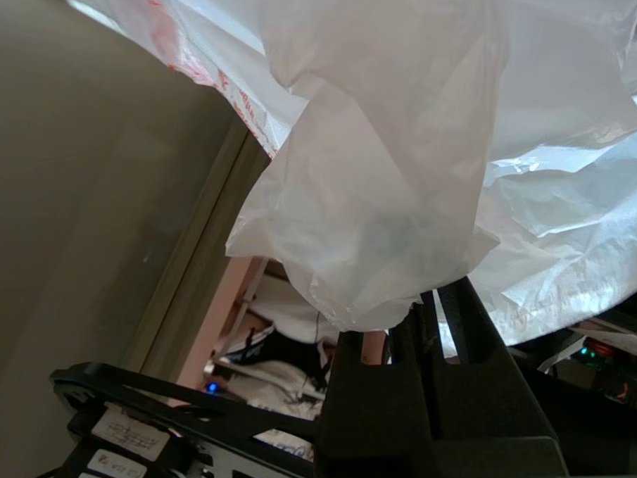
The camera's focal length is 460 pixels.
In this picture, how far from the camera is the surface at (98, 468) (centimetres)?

31.4 cm.

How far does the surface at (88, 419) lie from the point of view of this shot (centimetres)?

32.8 cm.

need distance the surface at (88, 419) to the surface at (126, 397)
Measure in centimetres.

3.5 cm.

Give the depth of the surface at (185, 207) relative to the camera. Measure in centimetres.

87.6 cm.

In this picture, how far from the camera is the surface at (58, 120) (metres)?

0.827 m.

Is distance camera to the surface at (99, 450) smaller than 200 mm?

No.

